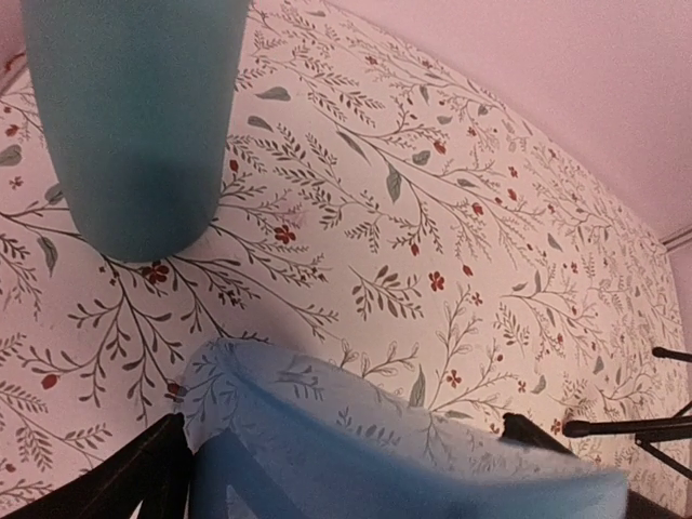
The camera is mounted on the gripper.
How far from the camera would you say the surface at (651, 258) is?
=> Roughly 0.561 meters.
How far from the camera would you say the surface at (189, 331) is?
=> Roughly 0.201 meters.
How far from the camera would you say the surface at (346, 353) is?
=> Roughly 0.238 meters.
How far from the camera would you say the surface at (292, 235) is?
=> Roughly 0.254 meters.
